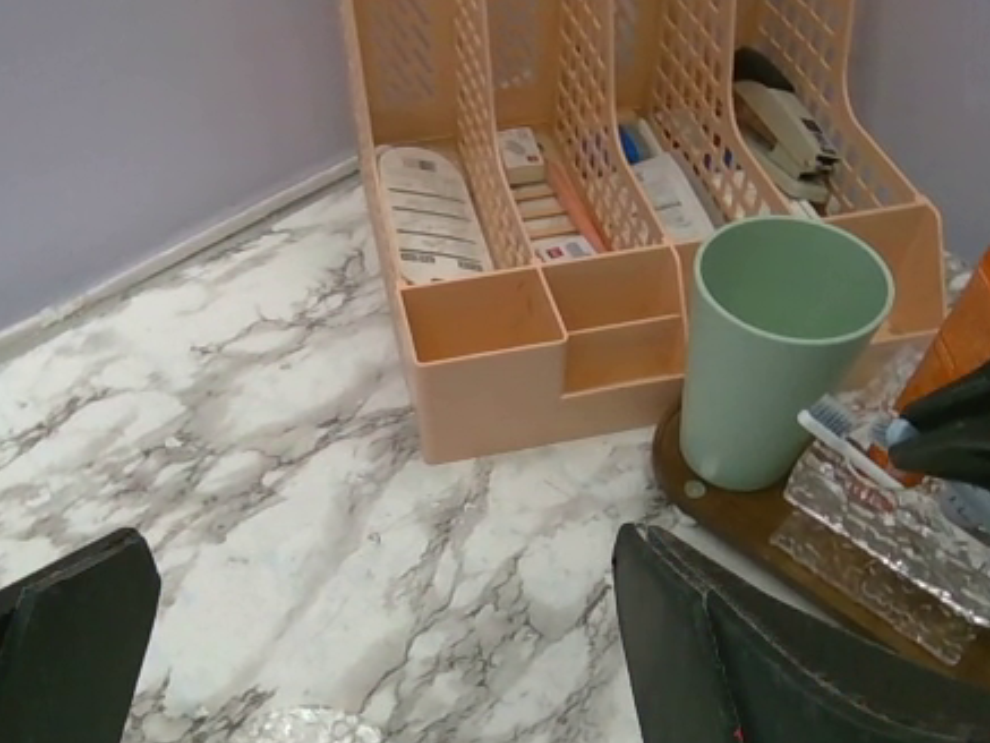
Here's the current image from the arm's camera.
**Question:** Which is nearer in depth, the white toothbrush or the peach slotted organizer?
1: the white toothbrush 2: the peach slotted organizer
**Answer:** 1: the white toothbrush

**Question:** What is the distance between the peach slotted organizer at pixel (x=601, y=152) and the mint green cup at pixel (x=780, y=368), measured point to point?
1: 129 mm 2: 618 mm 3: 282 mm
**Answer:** 3: 282 mm

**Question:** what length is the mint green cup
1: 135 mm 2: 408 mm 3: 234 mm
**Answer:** 1: 135 mm

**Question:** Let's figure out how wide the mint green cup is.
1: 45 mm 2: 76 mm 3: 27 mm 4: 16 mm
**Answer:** 2: 76 mm

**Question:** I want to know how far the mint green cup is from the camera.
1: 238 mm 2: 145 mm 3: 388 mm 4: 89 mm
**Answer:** 3: 388 mm

